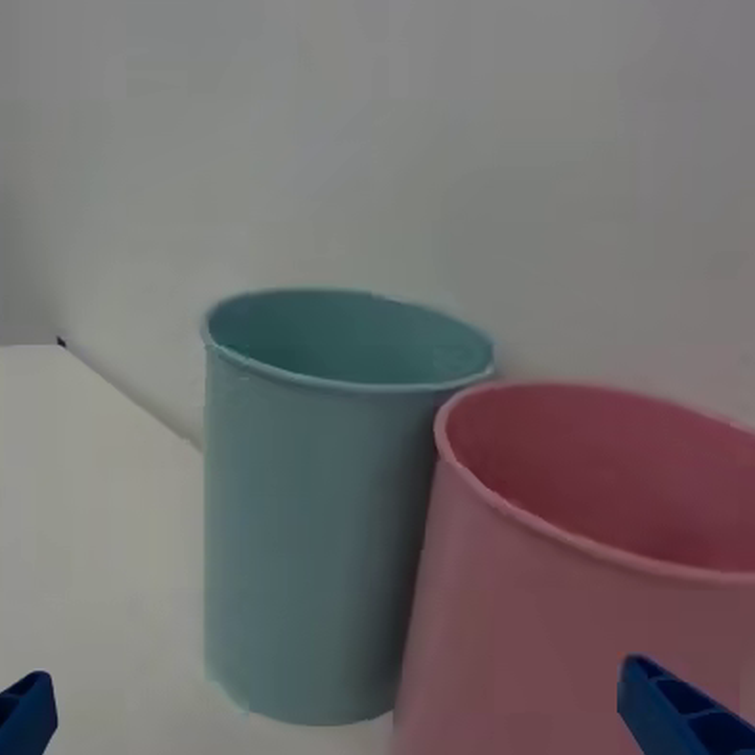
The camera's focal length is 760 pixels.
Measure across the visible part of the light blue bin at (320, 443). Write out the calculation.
Physical span ≈ 26.5 cm
Opposite edges: (347, 292), (347, 721)
Apparent span = 721 - 292 = 429 px
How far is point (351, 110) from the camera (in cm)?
48.7
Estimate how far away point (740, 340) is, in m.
0.34
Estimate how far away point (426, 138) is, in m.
0.45
